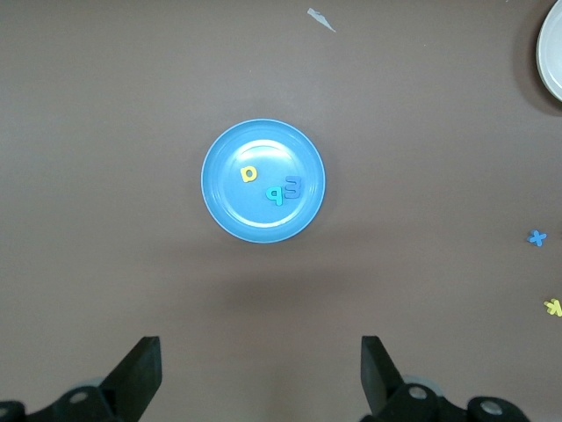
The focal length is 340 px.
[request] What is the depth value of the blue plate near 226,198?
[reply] ~56.2 centimeters
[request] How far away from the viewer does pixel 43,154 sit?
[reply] ~55.0 centimeters
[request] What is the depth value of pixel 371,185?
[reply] ~57.1 centimeters
